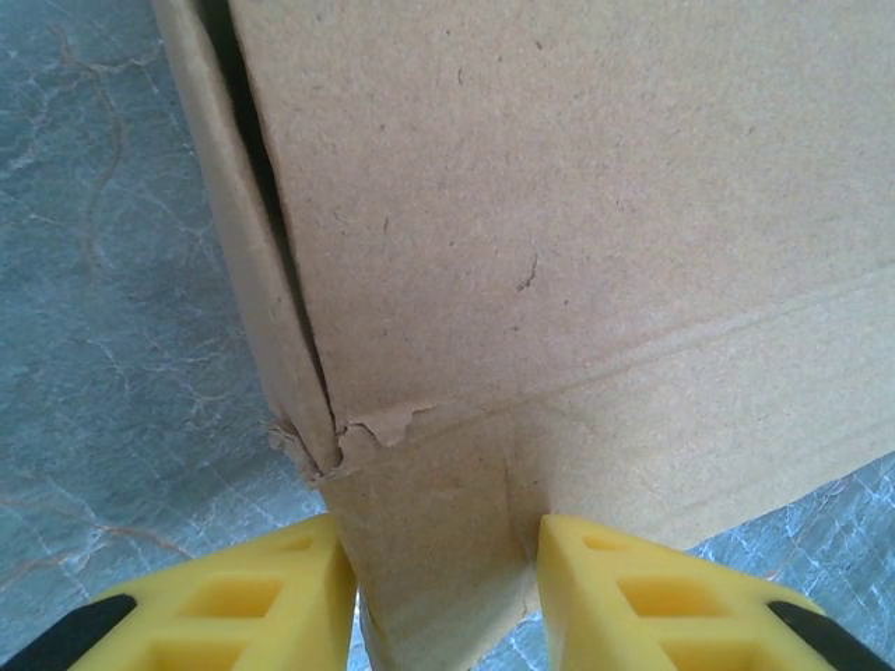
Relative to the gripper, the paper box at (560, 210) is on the right.
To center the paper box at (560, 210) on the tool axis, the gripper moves 1.7 cm to the right and 5.3 cm up.
